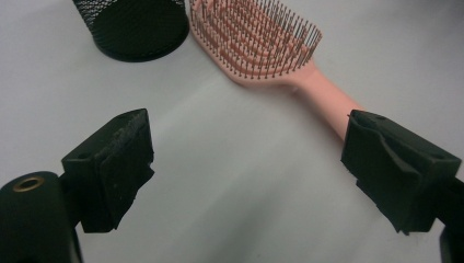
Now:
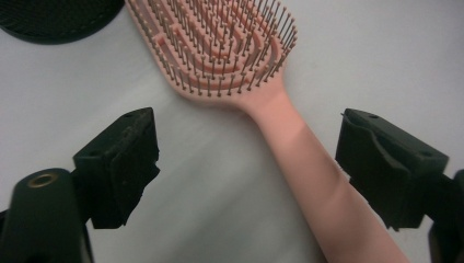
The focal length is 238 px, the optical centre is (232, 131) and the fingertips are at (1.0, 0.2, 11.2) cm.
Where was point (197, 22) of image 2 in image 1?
[245, 37]
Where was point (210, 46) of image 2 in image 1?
[257, 50]
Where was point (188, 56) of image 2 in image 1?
[243, 58]
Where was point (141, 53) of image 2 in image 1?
[206, 62]
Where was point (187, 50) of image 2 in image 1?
[241, 54]
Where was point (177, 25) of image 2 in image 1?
[231, 41]
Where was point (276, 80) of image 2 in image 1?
[310, 64]
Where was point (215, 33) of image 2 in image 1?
[259, 43]
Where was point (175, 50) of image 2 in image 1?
[233, 56]
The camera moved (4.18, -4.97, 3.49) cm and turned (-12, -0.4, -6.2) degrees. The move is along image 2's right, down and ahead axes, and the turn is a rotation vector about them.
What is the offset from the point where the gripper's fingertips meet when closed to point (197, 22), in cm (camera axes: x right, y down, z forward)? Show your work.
Same point in image 1: (245, 37)
Lens distortion: small
With the camera's turn undone = (245, 37) rotated by (12, 0.4, 6.2) degrees = (262, -24)
Parallax in x = 262 - 197 = 65 px
Pixels from centre = 262 - 232 = 30 px
Depth = (focal length * move right - pixels from centre * move ahead) / parallax = (238 * 4.18 - 30 * 3.49) / 65 = (994.84 - 104.7) / 65 = 890.14 / 65 = 13.7 cm
Right of the camera = (x - centre x) * depth / focal length = (197 - 232) * 13.7 / 238 = -2.0 cm
Down from the camera = (y - centre y) * depth / focal length = (22 - 131) * 13.7 / 238 = -6.3 cm
From the fingertips = (right, down, depth) - fingertips = (-2.0, -6.3, 13.7) - (1.0, 0.2, 11.2) = (-3.0, -6.5, 2.5) cm
Would the fingertips close on that exact spot? no
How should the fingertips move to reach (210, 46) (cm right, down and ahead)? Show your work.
Same point in image 1: (257, 50)
Lens distortion: small
With the camera's turn undone = (257, 50) rotated by (12, 0.4, 6.2) degrees = (274, -7)
Parallax in x = 274 - 210 = 64 px
Pixels from centre = 274 - 232 = 42 px
Depth = (focal length * move right - pixels from centre * move ahead) / parallax = (238 * 4.18 - 42 * 3.49) / 64 = (994.84 - 146.58) / 64 = 848.26 / 64 = 13.3 cm
Right of the camera = (x - centre x) * depth / focal length = (210 - 232) * 13.3 / 238 = -1.2 cm
Down from the camera = (y - centre y) * depth / focal length = (46 - 131) * 13.3 / 238 = -4.8 cm
From the fingertips = (right, down, depth) - fingertips = (-1.2, -4.8, 13.3) - (1.0, 0.2, 11.2) = (-2.2, -5.0, 2.1) cm
Would the fingertips close on that exact spot? no
